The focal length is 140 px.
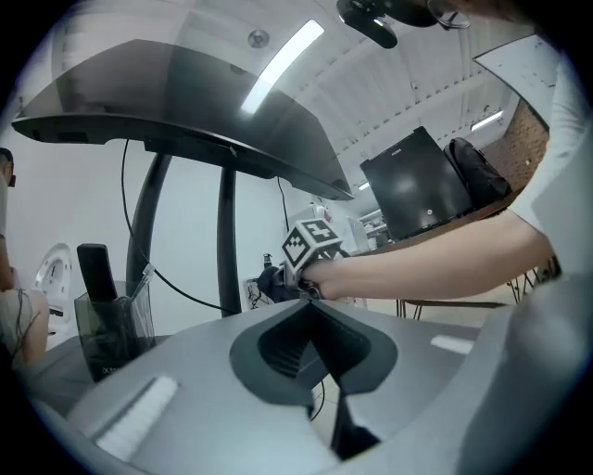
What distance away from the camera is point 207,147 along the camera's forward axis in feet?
0.858

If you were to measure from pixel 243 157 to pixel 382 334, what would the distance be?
41.0cm

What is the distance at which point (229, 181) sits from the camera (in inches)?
14.86

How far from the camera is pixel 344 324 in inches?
2.80

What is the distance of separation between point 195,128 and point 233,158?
0.389 feet

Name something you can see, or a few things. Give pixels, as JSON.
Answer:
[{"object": "clear container", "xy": [107, 326]}, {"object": "dark TV screen", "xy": [186, 103]}]

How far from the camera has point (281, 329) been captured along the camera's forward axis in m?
0.074

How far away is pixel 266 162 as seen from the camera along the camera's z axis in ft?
1.154

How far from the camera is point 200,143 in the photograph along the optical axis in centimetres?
24.4

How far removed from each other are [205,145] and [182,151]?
0.060 m

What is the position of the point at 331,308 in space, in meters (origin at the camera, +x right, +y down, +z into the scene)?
(0.024, 0.052, 0.094)

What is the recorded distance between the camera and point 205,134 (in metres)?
0.235

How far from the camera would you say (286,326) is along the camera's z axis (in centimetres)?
7.9

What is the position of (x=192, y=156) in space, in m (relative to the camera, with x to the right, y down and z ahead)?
(-0.257, -0.196, 0.265)

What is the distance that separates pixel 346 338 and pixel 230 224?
365 millimetres
